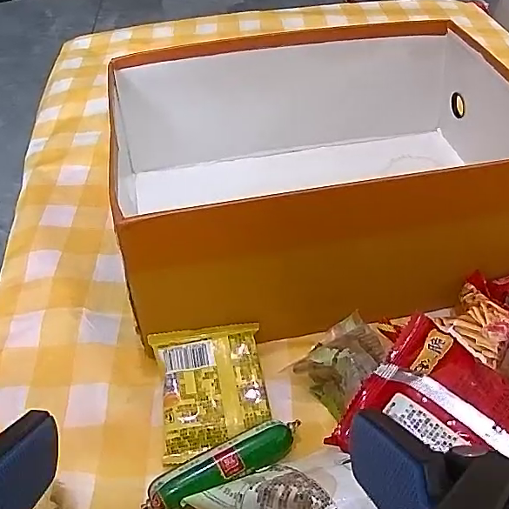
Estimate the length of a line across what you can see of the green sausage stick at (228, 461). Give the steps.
True span ≈ 8.9 cm
Opposite edges: (143, 503), (292, 431)
Span in pixels = √((292 − 143)² + (503 − 431)²) = 165 px
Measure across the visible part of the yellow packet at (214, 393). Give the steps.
True span ≈ 5.9 cm
Opposite edges: (163, 400), (264, 387)
Span in pixels = √((264 − 163)² + (400 − 387)²) = 102 px
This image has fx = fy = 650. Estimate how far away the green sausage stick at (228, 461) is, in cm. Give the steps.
Distance = focal length × true span ÷ span in pixels = 650 × 8.9 ÷ 165 = 35.1 cm
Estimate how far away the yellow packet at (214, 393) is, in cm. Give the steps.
Distance = focal length × true span ÷ span in pixels = 650 × 5.9 ÷ 102 = 37.6 cm
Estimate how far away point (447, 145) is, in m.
0.549
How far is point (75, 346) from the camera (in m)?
0.421
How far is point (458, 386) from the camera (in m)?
0.308
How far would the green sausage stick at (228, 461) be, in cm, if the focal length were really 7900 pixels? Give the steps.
Distance = focal length × true span ÷ span in pixels = 7900 × 8.9 ÷ 165 = 426.1 cm
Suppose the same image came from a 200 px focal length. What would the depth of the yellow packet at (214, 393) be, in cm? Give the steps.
Distance = focal length × true span ÷ span in pixels = 200 × 5.9 ÷ 102 = 11.6 cm
